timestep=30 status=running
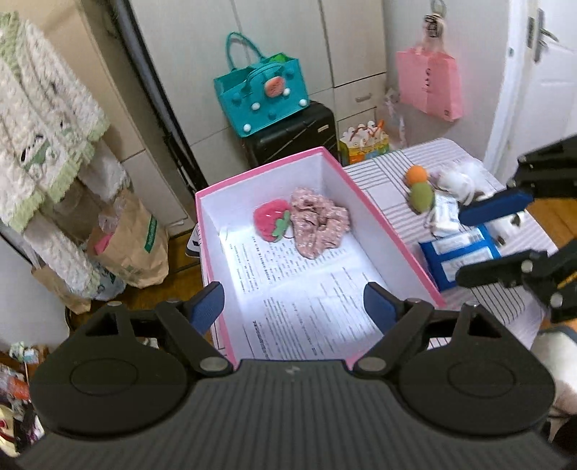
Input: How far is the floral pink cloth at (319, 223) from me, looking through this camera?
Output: 16.1 in.
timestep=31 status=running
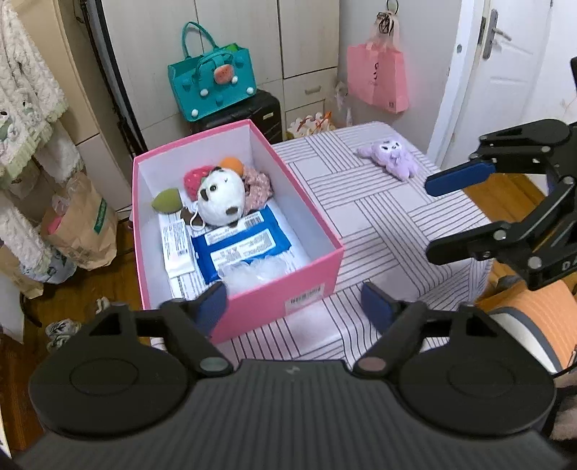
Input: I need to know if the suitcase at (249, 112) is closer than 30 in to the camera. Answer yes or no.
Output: No.
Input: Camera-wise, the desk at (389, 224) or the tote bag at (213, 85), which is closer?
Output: The desk.
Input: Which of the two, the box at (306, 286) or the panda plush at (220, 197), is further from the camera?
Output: The panda plush.
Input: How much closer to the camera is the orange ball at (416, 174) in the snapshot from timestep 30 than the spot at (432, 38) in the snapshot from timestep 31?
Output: 10.8 in.
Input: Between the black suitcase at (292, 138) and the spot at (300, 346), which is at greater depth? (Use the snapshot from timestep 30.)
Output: The black suitcase at (292, 138).
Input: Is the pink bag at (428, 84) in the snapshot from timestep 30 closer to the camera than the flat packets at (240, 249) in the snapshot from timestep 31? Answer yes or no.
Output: No.
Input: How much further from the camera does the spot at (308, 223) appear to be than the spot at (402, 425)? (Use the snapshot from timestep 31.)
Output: 11.2 in.
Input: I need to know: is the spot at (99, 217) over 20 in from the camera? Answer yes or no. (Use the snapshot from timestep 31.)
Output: Yes.
